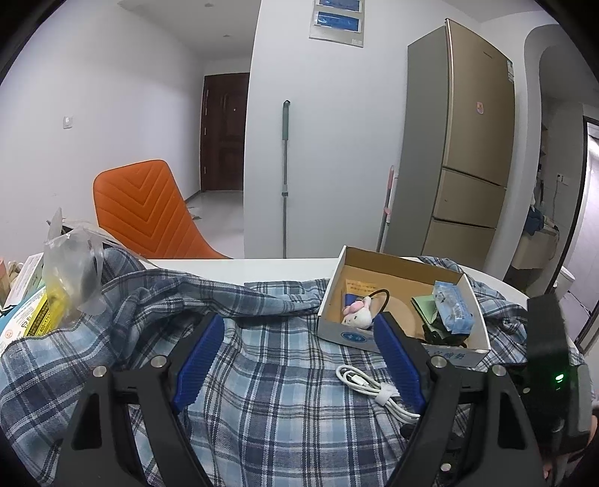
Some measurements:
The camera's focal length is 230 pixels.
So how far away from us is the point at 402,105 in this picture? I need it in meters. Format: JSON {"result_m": 1.113}
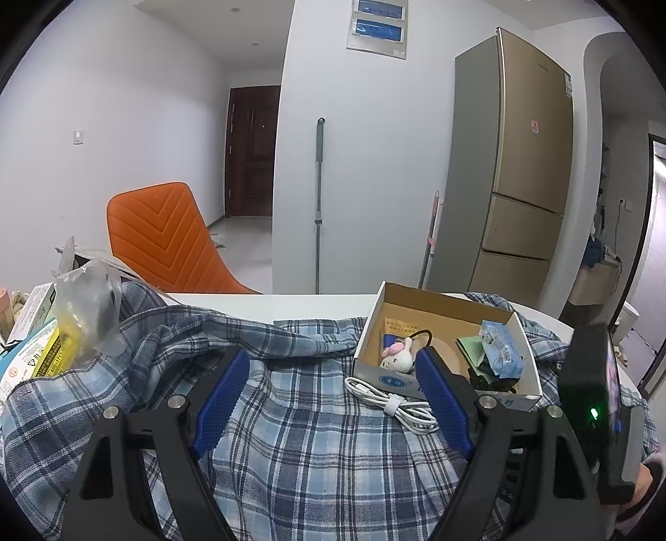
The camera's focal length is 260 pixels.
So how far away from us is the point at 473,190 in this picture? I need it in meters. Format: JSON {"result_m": 1.008}
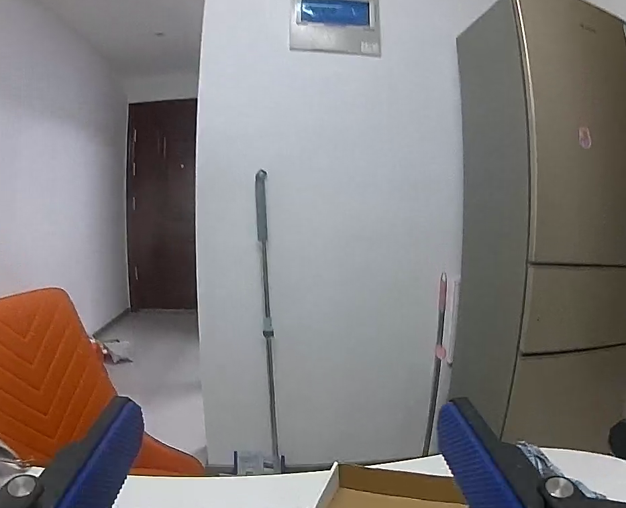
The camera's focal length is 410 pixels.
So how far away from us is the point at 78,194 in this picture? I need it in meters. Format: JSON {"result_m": 2.870}
